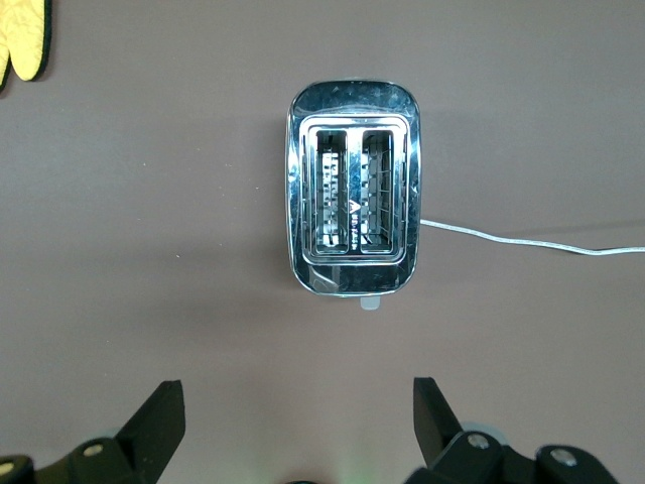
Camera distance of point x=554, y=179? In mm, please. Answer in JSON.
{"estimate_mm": 618}
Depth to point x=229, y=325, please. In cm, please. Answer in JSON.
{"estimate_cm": 65.5}
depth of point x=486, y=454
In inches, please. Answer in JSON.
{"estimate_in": 3.9}
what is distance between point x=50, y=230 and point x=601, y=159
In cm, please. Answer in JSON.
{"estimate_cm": 89.4}
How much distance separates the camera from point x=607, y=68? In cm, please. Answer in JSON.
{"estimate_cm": 59.3}
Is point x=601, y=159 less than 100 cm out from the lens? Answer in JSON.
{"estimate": true}
